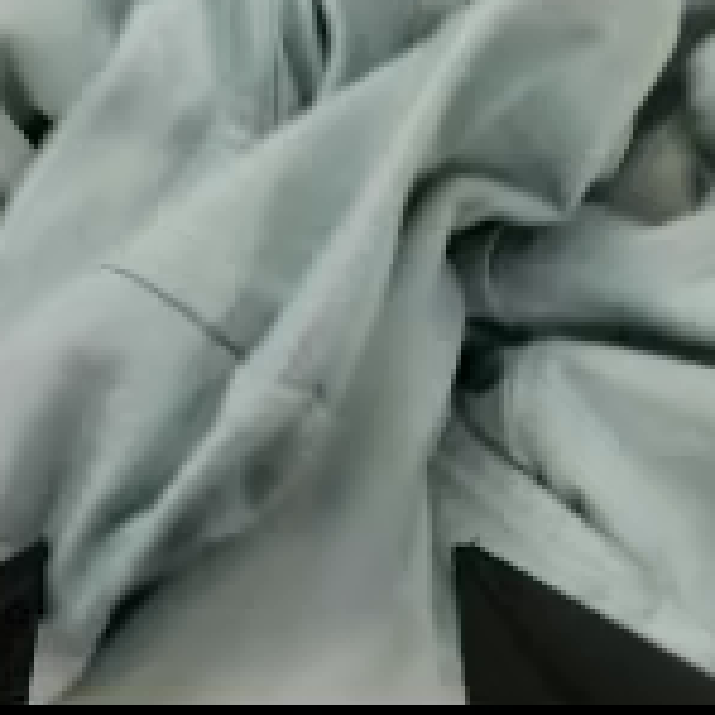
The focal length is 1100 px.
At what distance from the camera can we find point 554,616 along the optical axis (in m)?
0.164

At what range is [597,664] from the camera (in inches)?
5.85

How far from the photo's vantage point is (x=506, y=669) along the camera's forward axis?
17.3 cm

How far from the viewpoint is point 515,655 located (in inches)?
6.61
